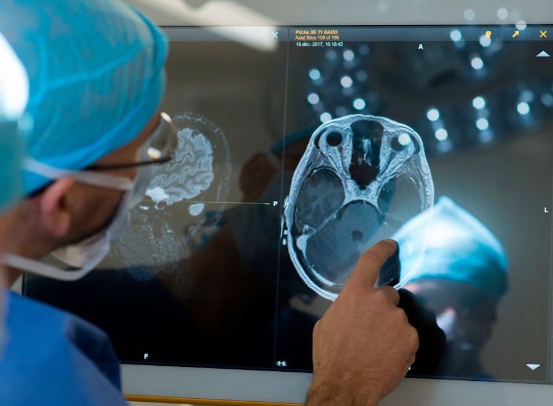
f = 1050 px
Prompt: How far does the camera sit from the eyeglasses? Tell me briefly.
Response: About 1.32 m from the camera.

